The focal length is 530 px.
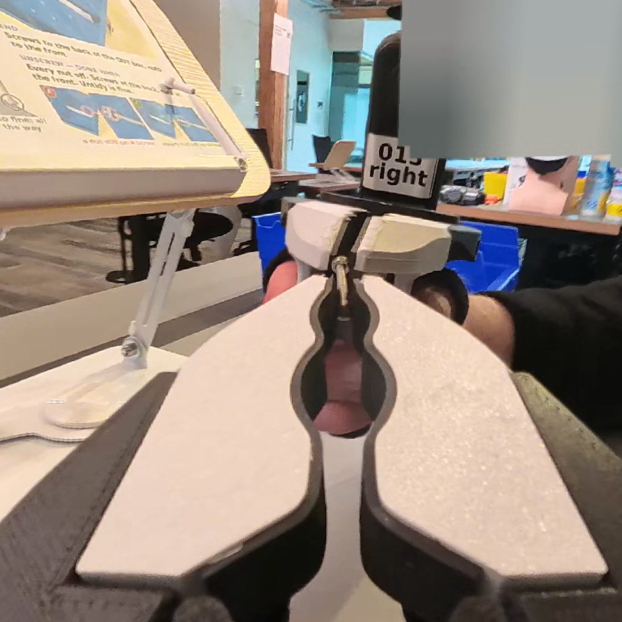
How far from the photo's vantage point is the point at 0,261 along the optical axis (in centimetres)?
388.8

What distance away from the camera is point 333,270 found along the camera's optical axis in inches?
6.40

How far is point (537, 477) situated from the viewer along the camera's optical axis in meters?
0.072

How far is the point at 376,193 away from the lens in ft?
0.990

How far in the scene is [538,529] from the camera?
0.065m

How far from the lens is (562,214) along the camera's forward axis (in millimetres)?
1748

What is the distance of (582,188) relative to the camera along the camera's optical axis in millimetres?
1867

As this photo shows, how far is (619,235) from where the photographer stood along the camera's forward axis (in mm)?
1626

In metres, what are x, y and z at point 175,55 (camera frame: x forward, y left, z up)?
(0.453, 0.109, 0.209)

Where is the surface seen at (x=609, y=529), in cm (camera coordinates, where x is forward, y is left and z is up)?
(6.5, -3.8, -2.8)

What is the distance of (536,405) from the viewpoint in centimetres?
8.4
